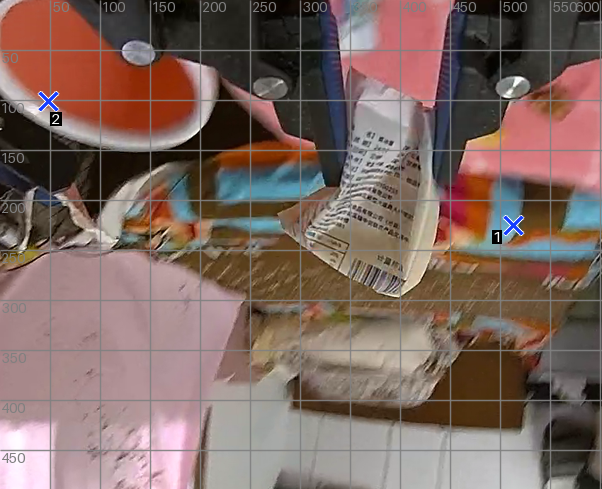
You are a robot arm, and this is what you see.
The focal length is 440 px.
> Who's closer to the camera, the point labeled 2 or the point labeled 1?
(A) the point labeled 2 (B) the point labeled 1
(A)
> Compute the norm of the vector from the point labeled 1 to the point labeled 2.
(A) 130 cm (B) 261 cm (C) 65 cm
(C)
